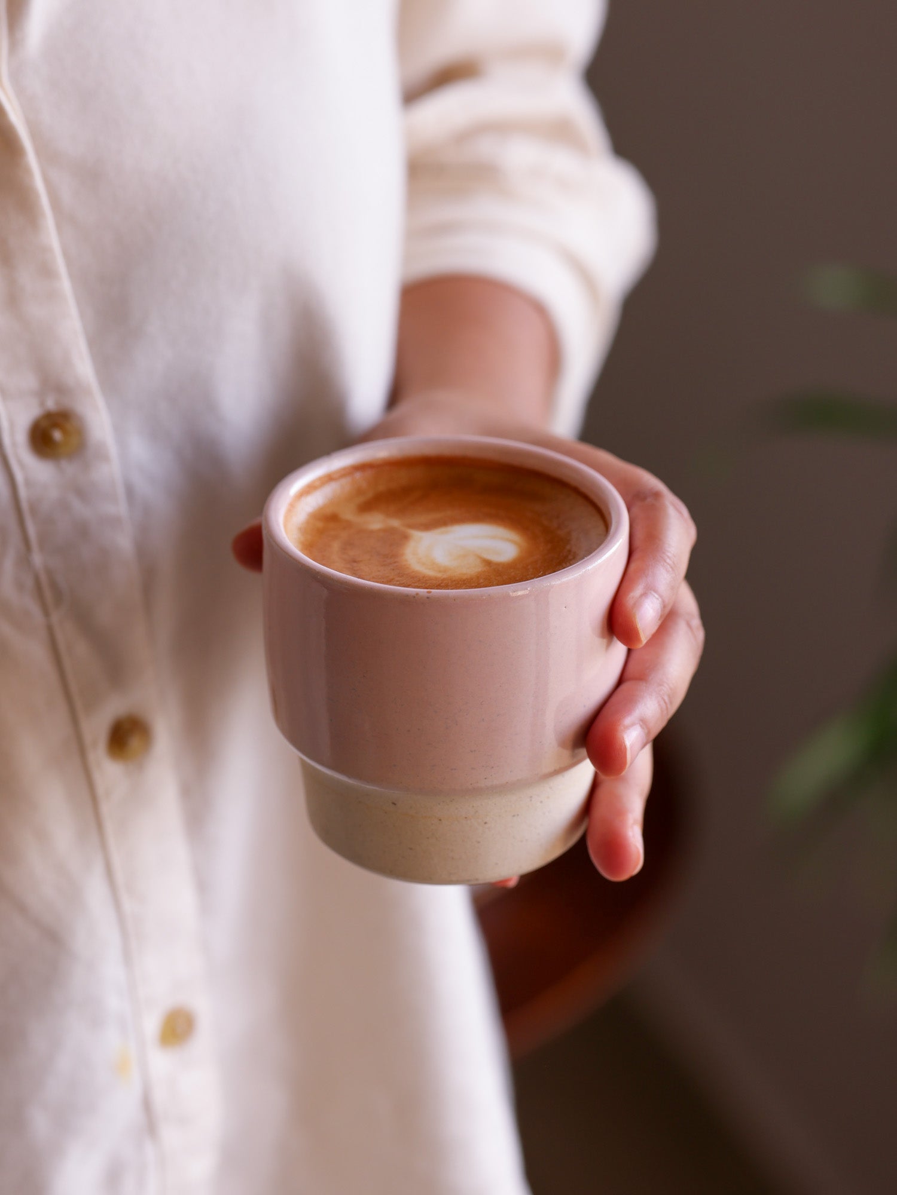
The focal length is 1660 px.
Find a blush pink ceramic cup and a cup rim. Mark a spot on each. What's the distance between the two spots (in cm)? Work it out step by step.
Blush pink ceramic cup: pixel (442, 691), depth ≈ 35.4 cm
Cup rim: pixel (448, 449), depth ≈ 40.9 cm
Gap across the image ≈ 5.6 cm
Depth gap = 40.9 − 35.4 = 5.5 cm
Straight-line distance = √(gap across the image² + depth gap²) = √(5.6² + 5.5²) = 7.8 cm
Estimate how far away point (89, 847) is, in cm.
44.7
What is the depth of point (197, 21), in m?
0.40
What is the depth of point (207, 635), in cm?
45.4
